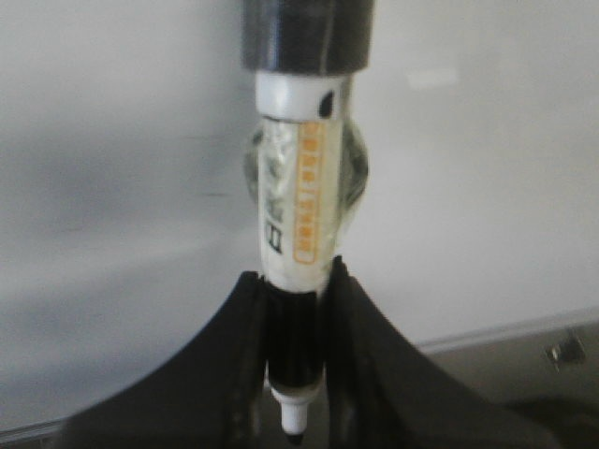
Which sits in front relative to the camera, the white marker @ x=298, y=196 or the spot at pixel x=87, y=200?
The white marker @ x=298, y=196

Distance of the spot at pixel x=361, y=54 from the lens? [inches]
3.1 inches

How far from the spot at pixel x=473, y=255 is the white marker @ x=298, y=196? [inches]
6.3 inches

